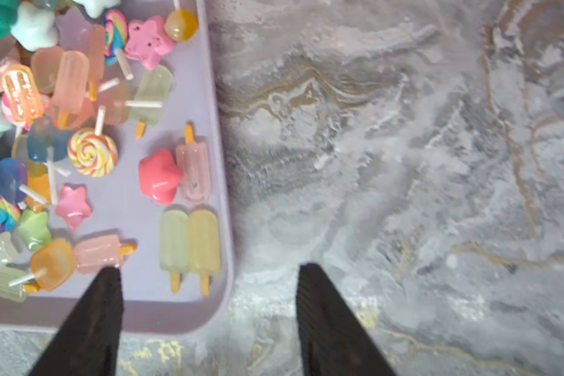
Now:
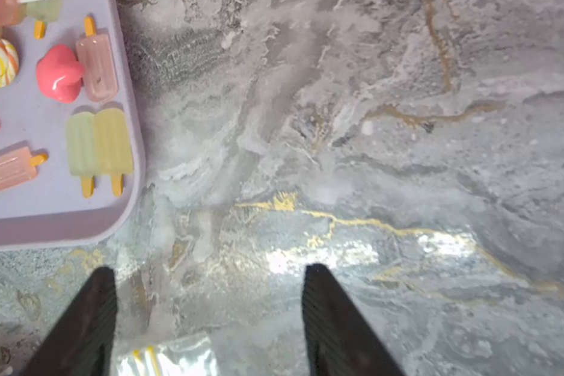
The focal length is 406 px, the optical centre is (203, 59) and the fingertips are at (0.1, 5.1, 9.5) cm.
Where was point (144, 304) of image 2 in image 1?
out of view
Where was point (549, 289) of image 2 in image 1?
out of view
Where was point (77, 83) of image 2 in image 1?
[176, 186]
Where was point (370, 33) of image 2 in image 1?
[458, 175]
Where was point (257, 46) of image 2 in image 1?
[348, 171]
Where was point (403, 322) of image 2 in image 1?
out of view
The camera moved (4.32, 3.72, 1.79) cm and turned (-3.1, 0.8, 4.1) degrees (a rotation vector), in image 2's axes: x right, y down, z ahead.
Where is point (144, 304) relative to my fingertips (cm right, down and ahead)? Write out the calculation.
Same point in image 1: out of view, so can't triangulate
Depth by eye ~ 19.0 cm
Right of the camera ~ -2.7 cm
Down from the camera ~ 10.7 cm
Offset = (right, down, depth) - fingertips = (-2.7, 10.7, 19.0) - (0.1, 5.1, 9.5) = (-2.8, 5.6, 9.5) cm
Is that point where the fingertips would close? no
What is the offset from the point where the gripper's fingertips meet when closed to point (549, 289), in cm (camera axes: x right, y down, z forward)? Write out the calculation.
Same point in image 1: out of view, so can't triangulate
Depth by eye ~ 14.5 cm
Right of the camera ~ 12.4 cm
Down from the camera ~ 7.7 cm
Offset = (right, down, depth) - fingertips = (12.4, 7.7, 14.5) - (0.1, 5.1, 9.5) = (12.3, 2.6, 5.0) cm
Is that point where the fingertips would close? no
